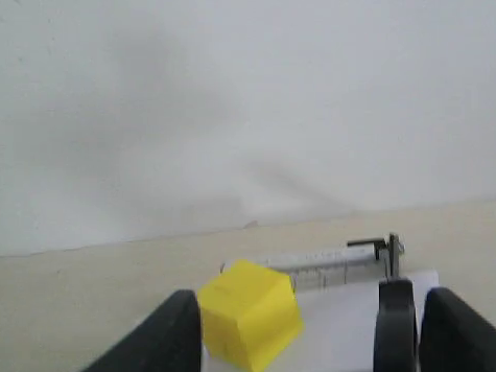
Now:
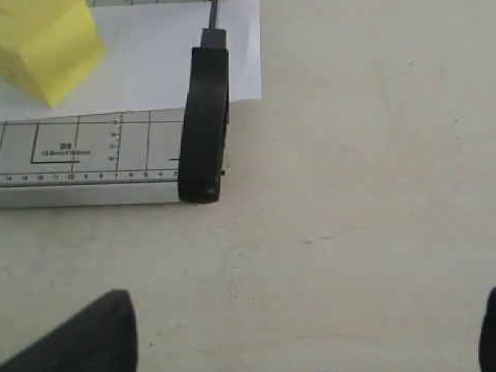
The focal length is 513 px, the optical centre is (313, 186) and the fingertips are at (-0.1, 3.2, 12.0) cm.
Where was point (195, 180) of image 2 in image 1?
out of view
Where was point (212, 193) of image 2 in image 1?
out of view
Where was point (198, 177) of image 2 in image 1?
out of view
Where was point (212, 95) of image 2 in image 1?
[400, 316]
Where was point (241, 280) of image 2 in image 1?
out of view
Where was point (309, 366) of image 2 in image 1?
out of view
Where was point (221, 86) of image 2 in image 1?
[409, 309]
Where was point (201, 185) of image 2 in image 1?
out of view
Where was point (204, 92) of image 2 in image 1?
[392, 315]
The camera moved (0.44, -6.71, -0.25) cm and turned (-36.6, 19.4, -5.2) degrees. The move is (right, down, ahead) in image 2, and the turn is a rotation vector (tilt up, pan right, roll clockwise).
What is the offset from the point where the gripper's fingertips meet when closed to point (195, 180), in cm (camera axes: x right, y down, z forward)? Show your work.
Same point in image 1: out of view, so can't triangulate
Estimated depth: about 21.7 cm
Right of the camera = (x - centre x) * depth / focal length = (195 - 313) * 21.7 / 513 = -5.0 cm
Down from the camera = (y - centre y) * depth / focal length = (180 - 186) * 21.7 / 513 = -0.3 cm
Offset = (right, down, depth) - fingertips = (-5.0, -0.3, 21.7) - (-0.1, 3.2, 12.0) = (-4.9, -3.5, 9.7) cm
Would the fingertips close on that exact spot? no
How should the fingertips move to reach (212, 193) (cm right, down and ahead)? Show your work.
Same point in image 1: out of view, so can't triangulate
Estimated depth: about 21.7 cm
Right of the camera = (x - centre x) * depth / focal length = (212 - 313) * 21.7 / 513 = -4.3 cm
Down from the camera = (y - centre y) * depth / focal length = (193 - 186) * 21.7 / 513 = 0.3 cm
Offset = (right, down, depth) - fingertips = (-4.3, 0.3, 21.7) - (-0.1, 3.2, 12.0) = (-4.2, -2.9, 9.7) cm
Would the fingertips close on that exact spot? no
